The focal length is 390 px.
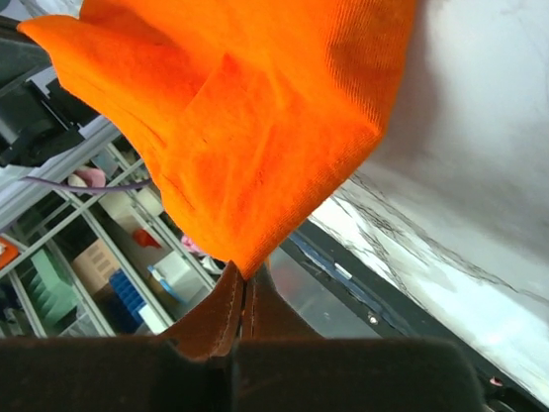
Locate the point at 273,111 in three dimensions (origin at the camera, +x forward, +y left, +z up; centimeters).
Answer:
(13.0, 0.0, 3.1)

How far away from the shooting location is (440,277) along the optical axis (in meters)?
0.17

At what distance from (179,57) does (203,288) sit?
221.2cm

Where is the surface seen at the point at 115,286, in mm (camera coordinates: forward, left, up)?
(2374, 991, -501)

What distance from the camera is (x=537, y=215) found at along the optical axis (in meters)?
0.10

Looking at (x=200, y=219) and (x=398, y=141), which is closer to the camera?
(x=398, y=141)

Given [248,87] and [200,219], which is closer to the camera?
[248,87]

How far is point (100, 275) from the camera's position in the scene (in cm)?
246.6

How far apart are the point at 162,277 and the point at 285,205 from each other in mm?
2337

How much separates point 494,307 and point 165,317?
222.3 centimetres

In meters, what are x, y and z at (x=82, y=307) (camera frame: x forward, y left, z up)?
(2.361, 1.196, -0.631)

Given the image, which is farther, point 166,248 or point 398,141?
point 166,248

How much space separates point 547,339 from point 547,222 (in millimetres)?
64

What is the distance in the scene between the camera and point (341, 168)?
10.9 cm

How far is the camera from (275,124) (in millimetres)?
128

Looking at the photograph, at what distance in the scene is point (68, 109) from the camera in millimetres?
454

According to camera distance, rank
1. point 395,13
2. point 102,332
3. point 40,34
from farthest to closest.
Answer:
point 102,332 → point 40,34 → point 395,13

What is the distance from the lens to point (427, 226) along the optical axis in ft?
0.48

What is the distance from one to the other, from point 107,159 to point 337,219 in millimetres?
2629

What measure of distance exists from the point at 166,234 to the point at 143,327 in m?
0.58

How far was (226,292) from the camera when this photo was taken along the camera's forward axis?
0.11m

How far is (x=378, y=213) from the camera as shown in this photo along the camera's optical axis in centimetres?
17.1

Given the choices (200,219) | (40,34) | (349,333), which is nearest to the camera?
(200,219)
